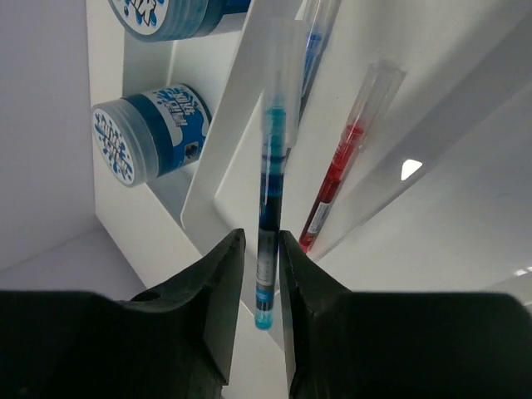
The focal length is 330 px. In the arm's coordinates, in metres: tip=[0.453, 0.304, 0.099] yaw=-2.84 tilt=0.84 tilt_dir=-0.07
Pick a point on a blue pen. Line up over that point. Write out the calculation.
Blue pen: pixel (267, 249)
Spot straight below the gripper: (349, 183)
Error right in the picture ≈ 0.006 m, after correcting for the viewing angle (in raw pixels, the point is left of the landing spot)
Error up in the picture ≈ -0.001 m
Picture right, in the arm's axes = (cos(yaw), sin(yaw)) = (cos(-2.84), sin(-2.84)) = (-0.955, -0.297)
Picture up, in the arm's axes = (-sin(yaw), cos(yaw)) = (0.297, -0.955)
Move = error right · picture right + error up · picture up = 0.006 · (-0.955, -0.297) + (-0.001) · (0.297, -0.955) = (-0.006, -0.001) m
Goal = tip + move = (0.453, 0.304) + (-0.006, -0.001) = (0.447, 0.303) m
Length of the move = √((-0.006)² + (-0.001)²) = 0.006 m
Lined up before moving (within 0.02 m)? 0.006 < 0.02, so yes
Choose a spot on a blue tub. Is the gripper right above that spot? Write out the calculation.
Blue tub: pixel (158, 137)
Spot straight below the gripper: (349, 183)
Error right in the picture ≈ -0.124 m
Error up in the picture ≈ 0.005 m
Picture right, in the arm's axes = (cos(yaw), sin(yaw)) = (cos(-2.84), sin(-2.84)) = (-0.955, -0.297)
Picture up, in the arm's axes = (-sin(yaw), cos(yaw)) = (0.297, -0.955)
Move = error right · picture right + error up · picture up = -0.124 · (-0.955, -0.297) + 0.005 · (0.297, -0.955) = (0.120, 0.032) m
Goal = tip + move = (0.453, 0.304) + (0.120, 0.032) = (0.573, 0.336) m
Length of the move = √(0.120² + 0.032²) = 0.124 m
Lined up (within 0.02 m)? 0.124 ≥ 0.02, so no
